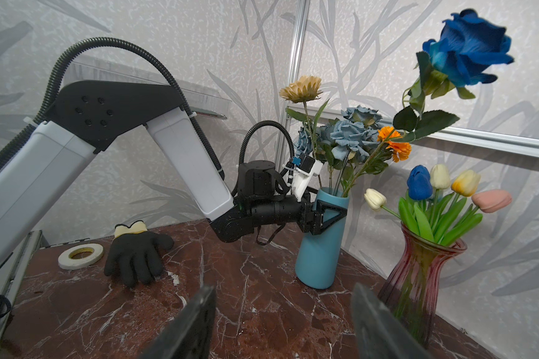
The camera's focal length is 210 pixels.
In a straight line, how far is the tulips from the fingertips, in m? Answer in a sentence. The tulips is located 0.404 metres from the end effector's fingertips.
